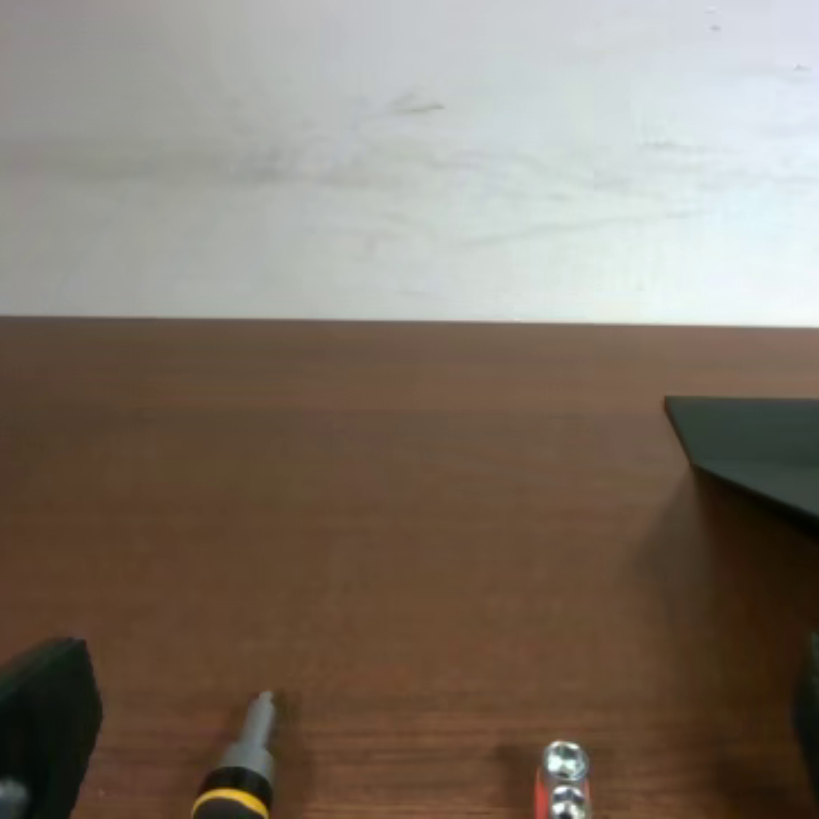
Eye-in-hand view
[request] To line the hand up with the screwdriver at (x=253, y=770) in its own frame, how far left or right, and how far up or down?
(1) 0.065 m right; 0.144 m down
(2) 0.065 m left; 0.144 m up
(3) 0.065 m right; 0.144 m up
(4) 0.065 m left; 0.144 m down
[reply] (4)
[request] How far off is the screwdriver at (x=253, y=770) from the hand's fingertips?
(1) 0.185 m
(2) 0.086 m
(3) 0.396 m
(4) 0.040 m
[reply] (1)
